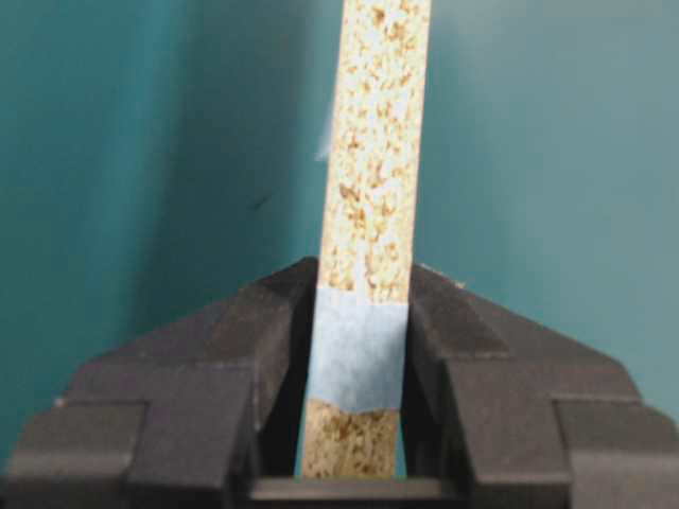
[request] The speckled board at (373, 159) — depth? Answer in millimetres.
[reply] 104 mm.
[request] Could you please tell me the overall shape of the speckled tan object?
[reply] A long, narrow strip
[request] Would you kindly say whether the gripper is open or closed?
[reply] The gripper looks closed around the speckled object.
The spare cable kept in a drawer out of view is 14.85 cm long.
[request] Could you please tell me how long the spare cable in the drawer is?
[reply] 14.85 cm
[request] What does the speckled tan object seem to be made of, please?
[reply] Cork or pressed wood chips
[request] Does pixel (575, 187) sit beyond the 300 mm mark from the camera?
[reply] No.
